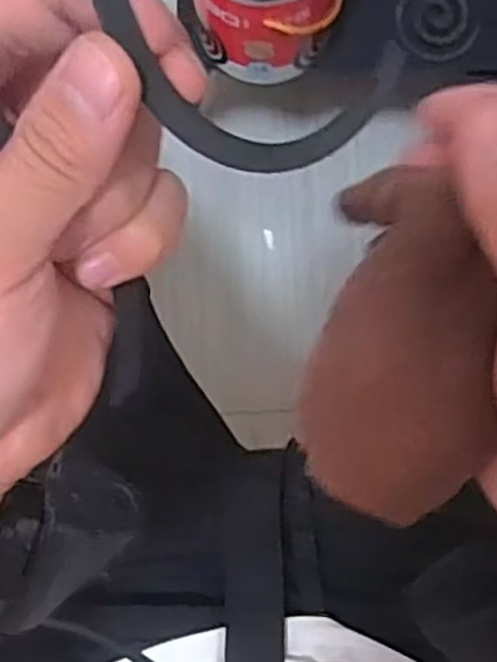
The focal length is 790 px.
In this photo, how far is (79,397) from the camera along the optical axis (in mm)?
224

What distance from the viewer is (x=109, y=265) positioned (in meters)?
0.206

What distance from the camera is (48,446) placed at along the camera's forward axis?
0.715 feet

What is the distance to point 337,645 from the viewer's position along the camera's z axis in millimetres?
374

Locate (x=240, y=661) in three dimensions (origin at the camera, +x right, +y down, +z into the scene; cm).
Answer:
(-0.4, 16.3, 37.2)

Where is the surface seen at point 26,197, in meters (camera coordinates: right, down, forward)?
(-0.049, -0.029, 0.180)

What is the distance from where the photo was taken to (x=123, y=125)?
179 mm

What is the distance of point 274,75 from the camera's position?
0.788 meters

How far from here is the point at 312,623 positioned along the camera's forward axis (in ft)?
1.255

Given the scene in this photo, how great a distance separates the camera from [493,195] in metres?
0.208

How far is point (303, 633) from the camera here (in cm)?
37.8

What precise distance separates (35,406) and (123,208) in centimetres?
5.7

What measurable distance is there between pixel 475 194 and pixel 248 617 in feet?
0.833

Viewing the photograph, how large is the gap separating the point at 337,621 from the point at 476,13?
0.623 metres

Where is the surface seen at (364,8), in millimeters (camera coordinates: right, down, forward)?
(112, -305, 794)

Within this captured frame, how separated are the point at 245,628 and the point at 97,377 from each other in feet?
0.677
